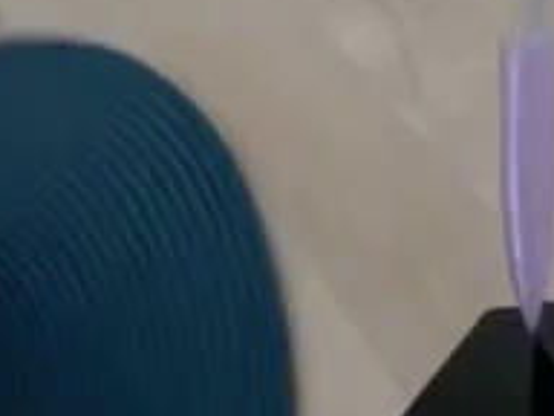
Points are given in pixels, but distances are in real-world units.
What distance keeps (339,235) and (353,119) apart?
3.6 centimetres

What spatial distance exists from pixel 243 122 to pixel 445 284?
0.097 m

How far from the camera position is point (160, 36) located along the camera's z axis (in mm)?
346

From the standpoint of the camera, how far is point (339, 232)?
262mm

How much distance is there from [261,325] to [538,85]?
0.099 metres

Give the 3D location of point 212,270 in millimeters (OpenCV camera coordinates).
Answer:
(-18, 18, 281)

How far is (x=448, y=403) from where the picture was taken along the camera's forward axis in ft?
0.254

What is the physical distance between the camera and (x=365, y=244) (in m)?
0.254

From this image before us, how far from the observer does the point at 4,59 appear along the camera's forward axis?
1.291 feet

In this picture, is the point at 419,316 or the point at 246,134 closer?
the point at 419,316

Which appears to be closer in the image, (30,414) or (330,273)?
(330,273)

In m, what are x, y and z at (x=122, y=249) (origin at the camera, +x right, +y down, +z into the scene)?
(-0.047, 0.013, 0.307)

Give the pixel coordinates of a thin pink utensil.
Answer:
[526, 177]

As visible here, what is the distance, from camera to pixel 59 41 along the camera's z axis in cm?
37.6

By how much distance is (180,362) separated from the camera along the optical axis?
0.900 feet

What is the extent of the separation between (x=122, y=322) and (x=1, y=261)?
69 mm

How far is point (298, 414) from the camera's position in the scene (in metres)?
0.244

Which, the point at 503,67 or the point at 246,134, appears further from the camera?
the point at 246,134
